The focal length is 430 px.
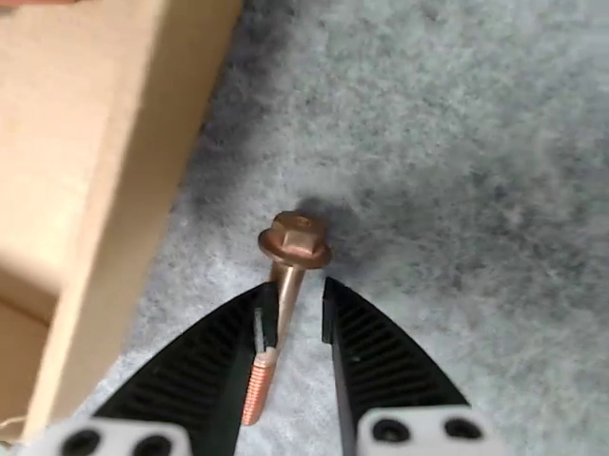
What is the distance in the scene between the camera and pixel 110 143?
10.4 centimetres

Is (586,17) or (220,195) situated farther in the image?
(220,195)

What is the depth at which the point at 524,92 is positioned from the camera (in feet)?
0.413

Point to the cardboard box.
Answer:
[124,190]

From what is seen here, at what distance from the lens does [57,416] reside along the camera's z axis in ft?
0.484

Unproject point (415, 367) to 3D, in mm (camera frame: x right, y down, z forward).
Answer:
(27, 31, 94)

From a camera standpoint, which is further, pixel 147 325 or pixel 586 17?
pixel 147 325

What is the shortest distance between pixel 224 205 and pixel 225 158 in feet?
0.061

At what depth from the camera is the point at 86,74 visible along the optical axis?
0.167m

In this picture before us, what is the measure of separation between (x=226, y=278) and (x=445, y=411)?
11.1 cm

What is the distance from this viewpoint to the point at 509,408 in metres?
0.161

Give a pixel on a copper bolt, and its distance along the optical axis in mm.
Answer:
(294, 239), 131 mm

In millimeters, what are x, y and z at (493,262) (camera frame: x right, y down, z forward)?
(67, 13, 144)

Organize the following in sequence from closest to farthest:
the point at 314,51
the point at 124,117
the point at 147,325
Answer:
the point at 124,117 → the point at 314,51 → the point at 147,325

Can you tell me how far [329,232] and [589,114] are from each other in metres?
0.085

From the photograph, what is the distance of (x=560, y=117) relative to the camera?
4.96 inches

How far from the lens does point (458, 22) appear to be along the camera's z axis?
0.407 ft

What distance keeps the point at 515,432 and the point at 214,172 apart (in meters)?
0.149

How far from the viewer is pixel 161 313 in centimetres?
19.1
